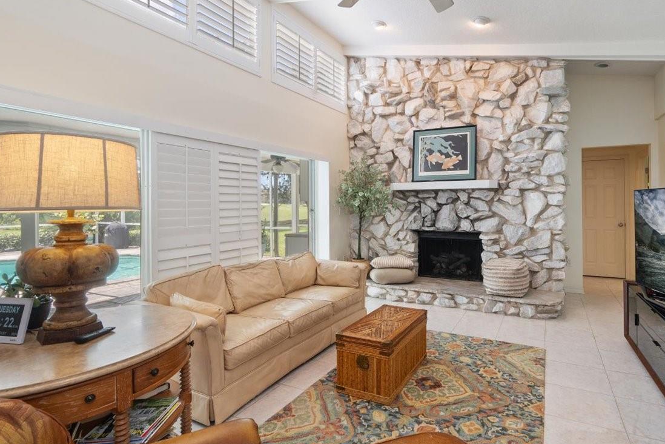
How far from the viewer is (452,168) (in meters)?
4.88

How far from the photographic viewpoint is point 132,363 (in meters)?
1.43

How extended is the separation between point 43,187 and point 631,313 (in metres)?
4.13

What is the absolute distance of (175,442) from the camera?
47.6 inches

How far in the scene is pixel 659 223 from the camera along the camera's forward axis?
2.67 meters

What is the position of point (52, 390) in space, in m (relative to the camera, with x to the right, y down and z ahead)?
(-0.83, 0.50, 1.27)

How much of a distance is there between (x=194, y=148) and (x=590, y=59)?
4467 millimetres

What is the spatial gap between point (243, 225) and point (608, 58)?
4517 mm

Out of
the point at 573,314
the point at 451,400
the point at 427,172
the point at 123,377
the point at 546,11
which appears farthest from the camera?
the point at 427,172

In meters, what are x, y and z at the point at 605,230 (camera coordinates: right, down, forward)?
(4.63, 0.13, 5.86)

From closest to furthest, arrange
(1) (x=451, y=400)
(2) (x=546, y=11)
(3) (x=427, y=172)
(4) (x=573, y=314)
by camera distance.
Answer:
(1) (x=451, y=400) < (2) (x=546, y=11) < (4) (x=573, y=314) < (3) (x=427, y=172)

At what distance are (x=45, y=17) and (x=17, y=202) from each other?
157 cm

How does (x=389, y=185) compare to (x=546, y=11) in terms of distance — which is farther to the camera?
(x=389, y=185)

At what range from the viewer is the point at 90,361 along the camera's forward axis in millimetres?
1403

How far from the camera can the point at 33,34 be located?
7.34 feet

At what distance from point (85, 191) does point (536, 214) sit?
4.62 meters

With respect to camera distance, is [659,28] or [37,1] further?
[659,28]

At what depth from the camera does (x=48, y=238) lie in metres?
2.50

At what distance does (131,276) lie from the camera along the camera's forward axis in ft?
10.2

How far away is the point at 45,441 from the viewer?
3.13 ft

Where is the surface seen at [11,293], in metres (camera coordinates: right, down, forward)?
(-1.37, 0.30, 1.82)

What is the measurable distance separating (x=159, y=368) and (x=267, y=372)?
4.02 feet

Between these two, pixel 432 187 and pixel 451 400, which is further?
pixel 432 187
